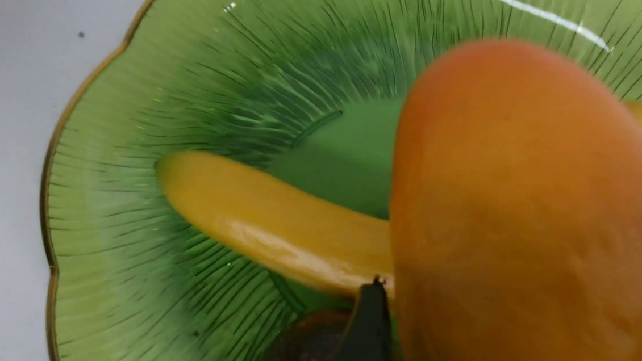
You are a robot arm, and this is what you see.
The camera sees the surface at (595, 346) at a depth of 3.6 inches.
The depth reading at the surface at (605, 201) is 4.0 inches.
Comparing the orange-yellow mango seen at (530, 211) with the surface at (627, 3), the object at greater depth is the surface at (627, 3).
